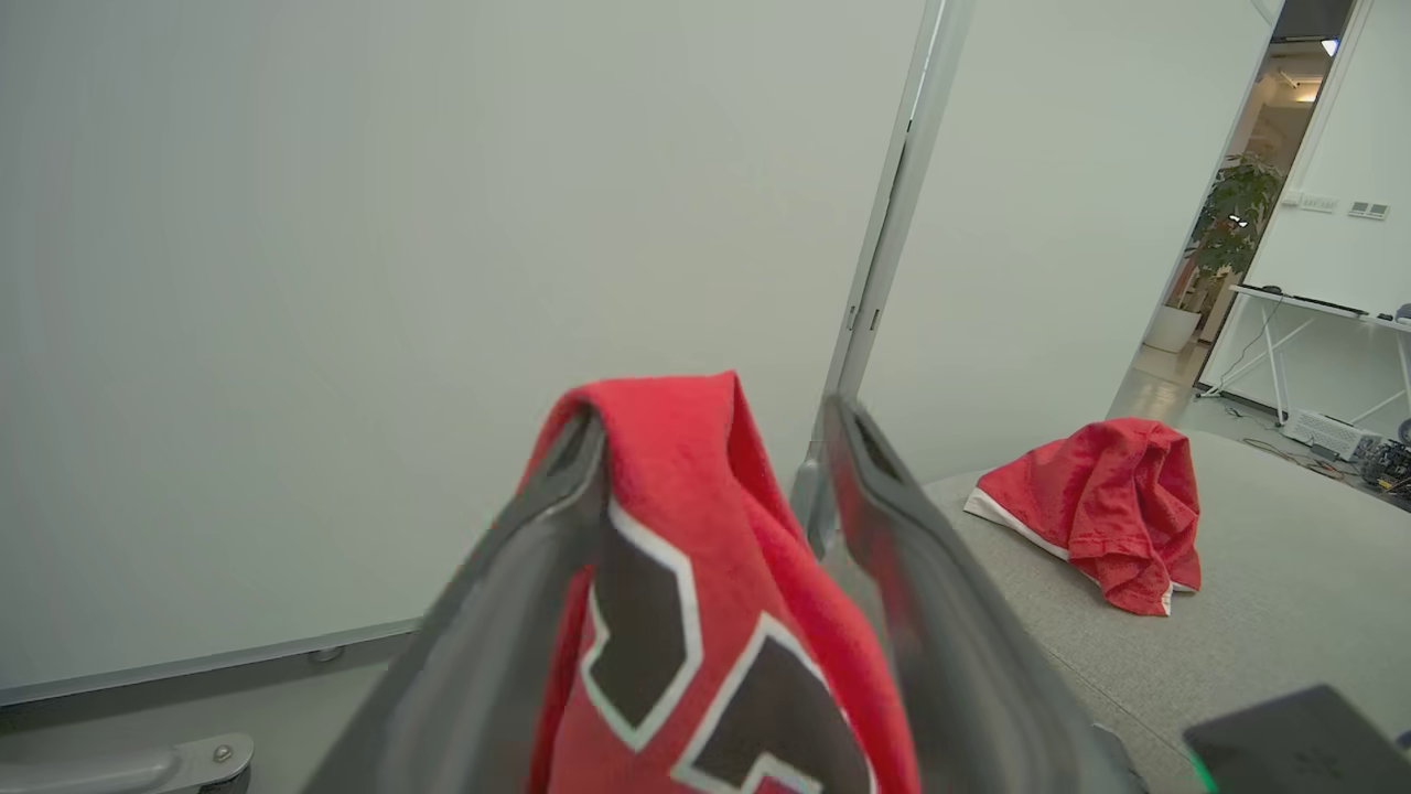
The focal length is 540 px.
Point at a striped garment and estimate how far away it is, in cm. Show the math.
Position in the image: (1102, 507)
Edge pixels: (1070, 563), (1160, 423)
Apparent size = sqrt((1160 - 1070)^2 + (563 - 423)^2) = 166 px
True size: about 14.9 cm
Distance from the camera = focal length * true size / apparent size = 540 * 14.9 / 166 = 48.5 cm
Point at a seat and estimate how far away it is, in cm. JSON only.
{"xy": [1268, 617], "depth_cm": 45.8}
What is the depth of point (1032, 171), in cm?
88.0
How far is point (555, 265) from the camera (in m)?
0.565
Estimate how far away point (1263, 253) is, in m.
3.054
